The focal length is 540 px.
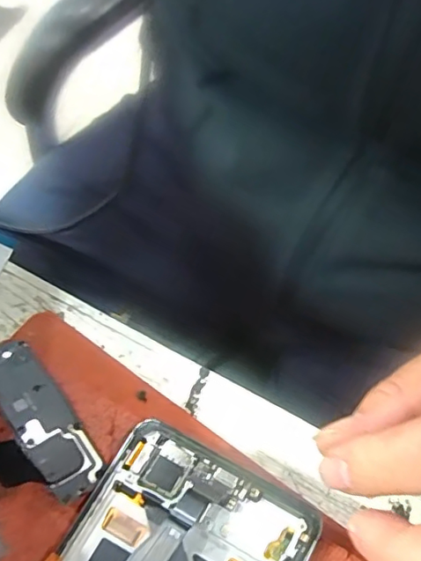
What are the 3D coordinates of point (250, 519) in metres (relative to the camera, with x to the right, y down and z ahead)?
(0.014, 0.084, 0.181)

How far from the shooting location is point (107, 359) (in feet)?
0.813

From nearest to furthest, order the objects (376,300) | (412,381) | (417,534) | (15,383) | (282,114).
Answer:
(417,534), (412,381), (15,383), (282,114), (376,300)

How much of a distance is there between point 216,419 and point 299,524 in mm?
69

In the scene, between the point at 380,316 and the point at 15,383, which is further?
the point at 380,316

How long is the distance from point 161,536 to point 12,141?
0.600 m

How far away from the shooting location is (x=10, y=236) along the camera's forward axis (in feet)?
1.585

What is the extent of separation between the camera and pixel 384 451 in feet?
0.467

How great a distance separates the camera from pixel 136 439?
19.4 centimetres

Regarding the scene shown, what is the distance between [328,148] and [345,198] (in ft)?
0.125

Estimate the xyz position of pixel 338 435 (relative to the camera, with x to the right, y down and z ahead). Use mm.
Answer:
(41, 50, 166)

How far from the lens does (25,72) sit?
0.516 metres

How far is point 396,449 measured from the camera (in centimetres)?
13.9

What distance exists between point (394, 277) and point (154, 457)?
0.180 metres

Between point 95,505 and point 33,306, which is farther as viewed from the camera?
point 33,306

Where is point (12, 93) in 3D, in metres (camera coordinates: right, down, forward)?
(-0.164, -0.155, 0.515)

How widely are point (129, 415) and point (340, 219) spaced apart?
15.5 cm

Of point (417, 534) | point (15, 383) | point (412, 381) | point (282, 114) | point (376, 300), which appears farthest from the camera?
point (376, 300)

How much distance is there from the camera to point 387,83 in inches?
7.59

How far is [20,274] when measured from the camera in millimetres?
279

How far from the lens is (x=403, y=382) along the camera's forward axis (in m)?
0.176
